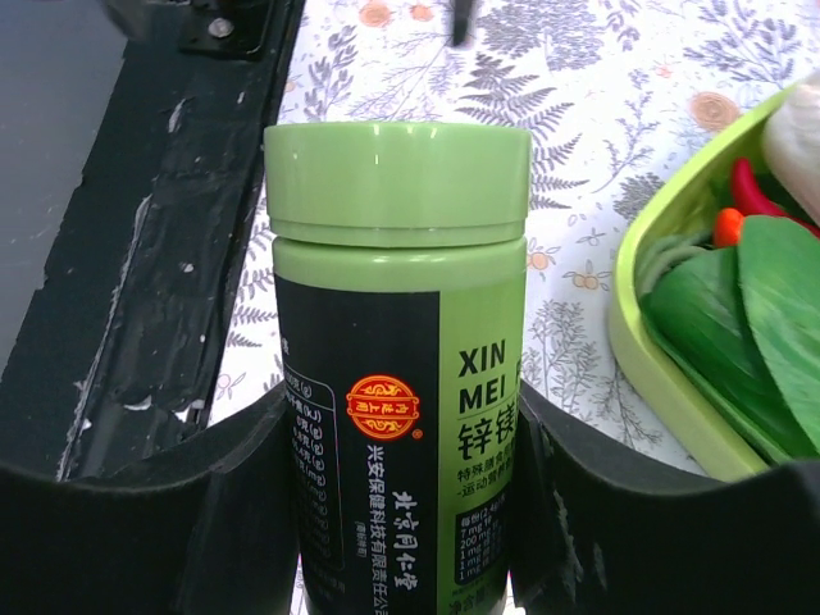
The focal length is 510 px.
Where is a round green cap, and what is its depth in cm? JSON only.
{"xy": [377, 185], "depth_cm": 7.5}
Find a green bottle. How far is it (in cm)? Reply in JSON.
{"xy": [397, 218], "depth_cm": 7.6}
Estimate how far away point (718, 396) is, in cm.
20.0
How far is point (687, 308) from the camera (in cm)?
21.5
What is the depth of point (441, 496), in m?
0.09
